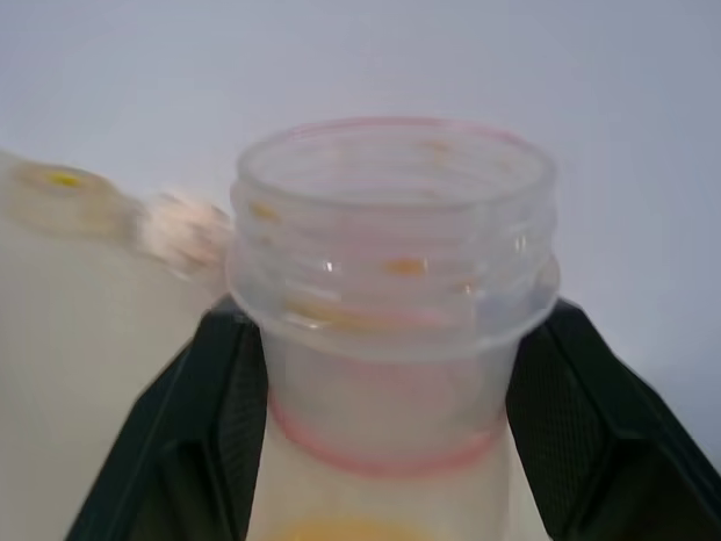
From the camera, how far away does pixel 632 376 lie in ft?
0.212

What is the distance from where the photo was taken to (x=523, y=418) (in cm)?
7.7

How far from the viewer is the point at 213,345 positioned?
0.225 feet

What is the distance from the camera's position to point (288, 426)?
0.294 feet

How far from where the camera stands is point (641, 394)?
0.062 metres

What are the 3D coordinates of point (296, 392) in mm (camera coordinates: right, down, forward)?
(-11, 22, 81)

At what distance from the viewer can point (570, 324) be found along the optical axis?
0.072 metres

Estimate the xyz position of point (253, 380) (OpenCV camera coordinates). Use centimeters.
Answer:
(-1.7, 1.7, 7.1)

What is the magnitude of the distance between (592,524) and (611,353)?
0.080ft

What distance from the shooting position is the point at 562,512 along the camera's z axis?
69 millimetres

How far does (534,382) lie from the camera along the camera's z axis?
0.074 m

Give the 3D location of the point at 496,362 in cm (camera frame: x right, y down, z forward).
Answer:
(2.3, 1.6, 7.7)

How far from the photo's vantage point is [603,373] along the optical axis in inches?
2.54
